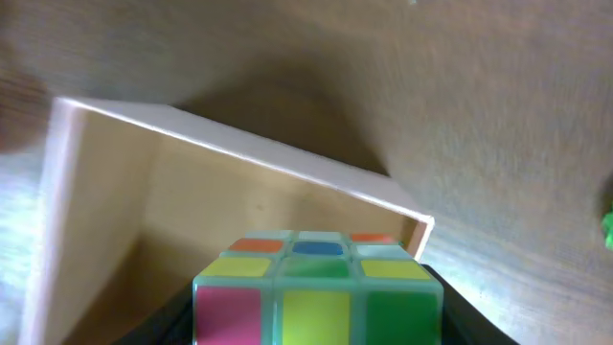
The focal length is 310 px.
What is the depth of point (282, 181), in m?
0.248
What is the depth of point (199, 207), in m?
0.256
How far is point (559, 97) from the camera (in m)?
0.225
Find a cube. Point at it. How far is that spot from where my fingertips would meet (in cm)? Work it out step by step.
Where the fingertips would meet: at (303, 285), depth: about 9.5 cm
Cube: at (316, 288), depth: about 6.6 cm
Forward = object depth - fingertip depth = 6.6 - 9.5 = -2.9 cm
Right of the fingertips: about 0.3 cm
Down from the fingertips: about -1.0 cm
Straight-line distance = sqrt(forward^2 + right^2 + down^2) = sqrt((-2.9)^2 + 0.3^2 + (-1.0)^2) = 3.1 cm
